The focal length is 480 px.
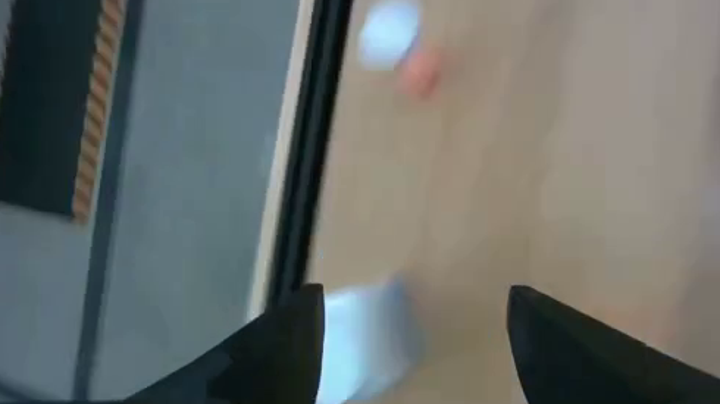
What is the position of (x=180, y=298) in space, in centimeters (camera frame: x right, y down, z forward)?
(-49.1, 26.6, 130.3)

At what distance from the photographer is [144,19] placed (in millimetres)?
1386

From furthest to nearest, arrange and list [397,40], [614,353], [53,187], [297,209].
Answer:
[53,187] > [297,209] > [397,40] > [614,353]

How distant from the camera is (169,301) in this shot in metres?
1.315

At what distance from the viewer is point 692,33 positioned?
22.7 centimetres

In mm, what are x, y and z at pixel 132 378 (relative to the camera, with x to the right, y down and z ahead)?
(-646, 503, 1347)

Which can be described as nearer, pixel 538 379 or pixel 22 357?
pixel 538 379

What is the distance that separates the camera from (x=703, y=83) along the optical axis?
0.735 feet

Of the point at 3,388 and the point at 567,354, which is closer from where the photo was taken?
the point at 567,354

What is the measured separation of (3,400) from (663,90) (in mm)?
1960

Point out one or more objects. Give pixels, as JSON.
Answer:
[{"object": "blurred pale blue bottle", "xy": [359, 345]}]

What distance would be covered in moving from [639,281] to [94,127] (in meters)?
1.546

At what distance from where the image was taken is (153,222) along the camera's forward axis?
1.349m

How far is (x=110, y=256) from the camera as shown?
1398 millimetres

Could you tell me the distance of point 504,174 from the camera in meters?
0.253

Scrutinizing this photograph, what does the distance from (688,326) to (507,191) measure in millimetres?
130

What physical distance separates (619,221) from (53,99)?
169.7cm

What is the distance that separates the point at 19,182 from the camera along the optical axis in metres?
1.543
